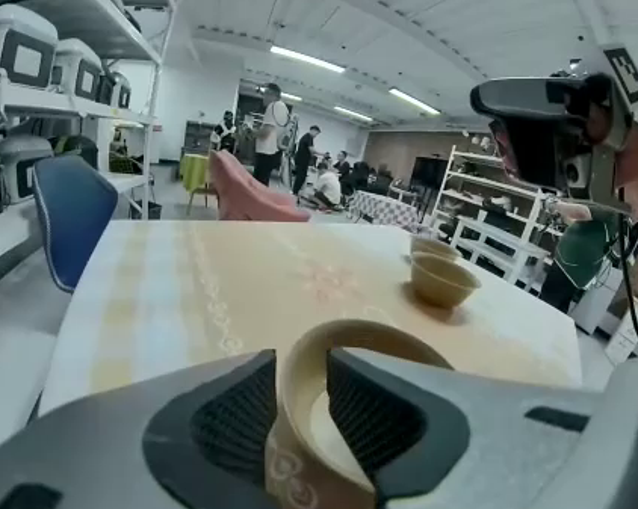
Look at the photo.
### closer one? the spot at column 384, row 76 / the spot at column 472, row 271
The spot at column 472, row 271

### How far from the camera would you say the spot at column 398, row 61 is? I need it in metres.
2.897 m

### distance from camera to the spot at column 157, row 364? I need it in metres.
0.143 m

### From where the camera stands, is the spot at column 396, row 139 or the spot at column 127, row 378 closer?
The spot at column 127, row 378

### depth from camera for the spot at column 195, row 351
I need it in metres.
0.167 m

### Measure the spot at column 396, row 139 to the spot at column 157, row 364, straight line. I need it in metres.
6.502 m

